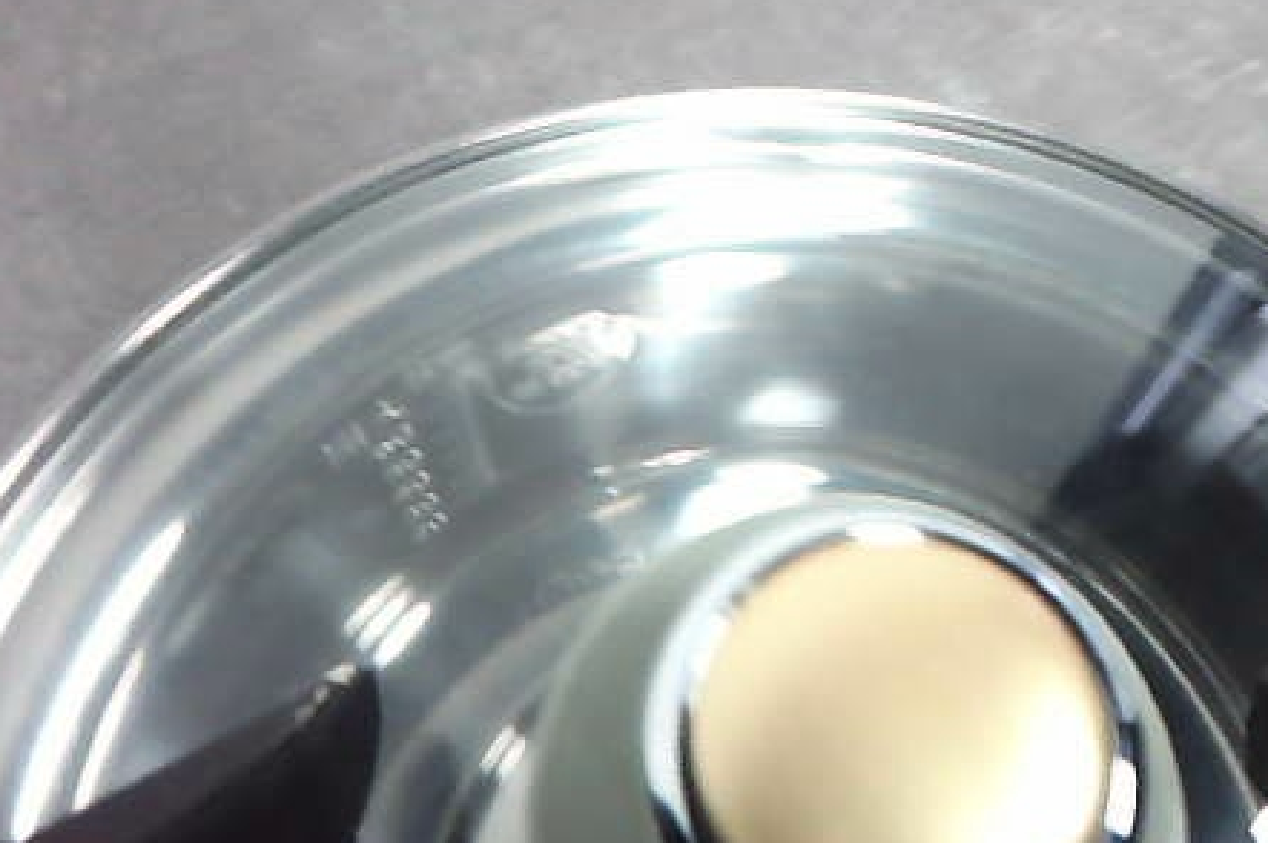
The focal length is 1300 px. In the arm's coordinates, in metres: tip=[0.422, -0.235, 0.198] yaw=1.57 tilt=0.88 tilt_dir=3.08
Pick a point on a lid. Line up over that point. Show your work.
Lid: at (543, 454)
Spot straight below the gripper: (820, 706)
Offset right in the picture: about -0.042 m
Offset up in the picture: about 0.068 m
Picture right, in the arm's axes = (cos(yaw), sin(yaw)) = (cos(1.57), sin(1.57)) = (0.001, 1.000)
Picture up, in the arm's axes = (-sin(yaw), cos(yaw)) = (-1.000, 0.001)
Move = offset right * picture right + offset up * picture up = -0.042 * (0.001, 1.000) + 0.068 * (-1.000, 0.001) = (-0.068, -0.042) m
New position = tip + move = (0.422, -0.235) + (-0.068, -0.042) = (0.354, -0.277) m
Length of the move = sqrt((-0.068)^2 + (-0.042)^2) = 0.080 m
Lined up before moving (within 0.02 m)? 0.080 >= 0.02, so no
